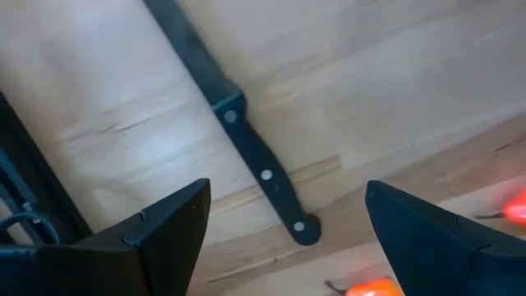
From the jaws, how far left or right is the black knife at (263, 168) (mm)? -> 11 mm left
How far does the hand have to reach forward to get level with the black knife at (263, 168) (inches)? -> 2.0 in
